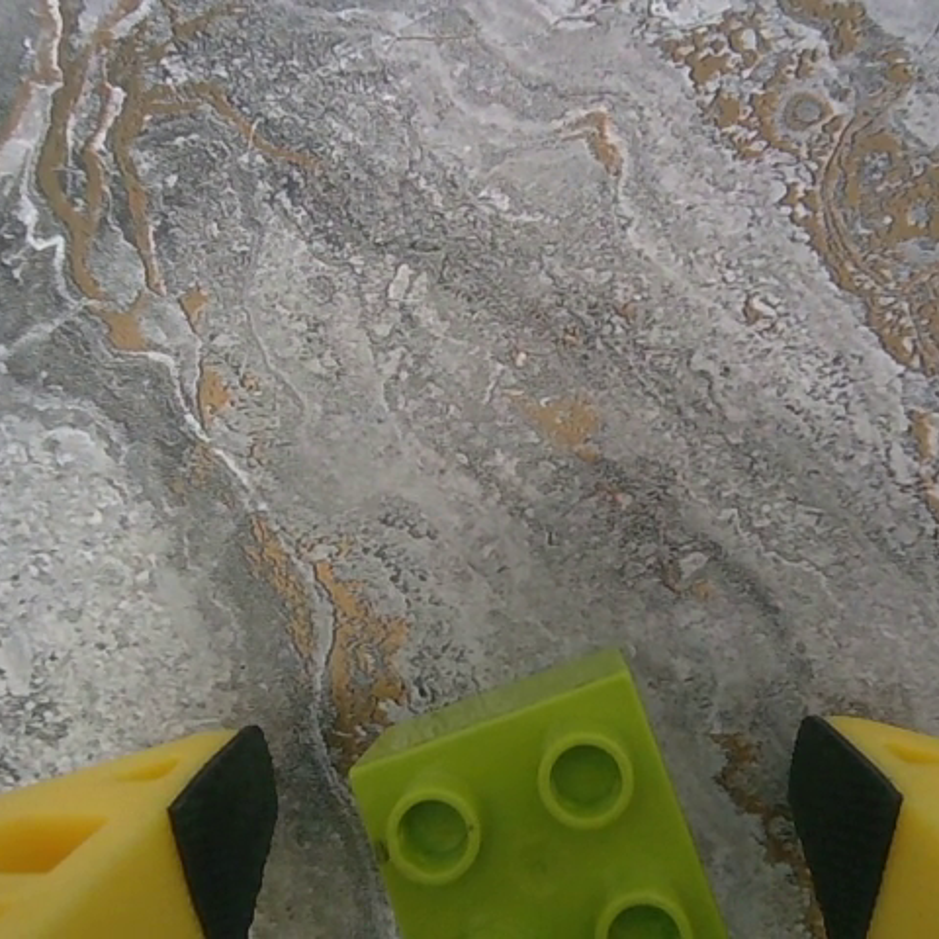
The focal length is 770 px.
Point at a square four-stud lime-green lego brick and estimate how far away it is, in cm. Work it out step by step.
Position in the image: (523, 812)
Opposite edges: (389, 892), (671, 791)
Size in pixels = √((671 - 389)² + (892 - 791)²) = 300 px
True size ≈ 3.0 cm
Depth = focal length × true size / size in pixels = 770 × 3.0 / 300 = 7.7 cm
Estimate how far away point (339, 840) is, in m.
0.10
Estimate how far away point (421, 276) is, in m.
0.10
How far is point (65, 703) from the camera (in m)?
0.10
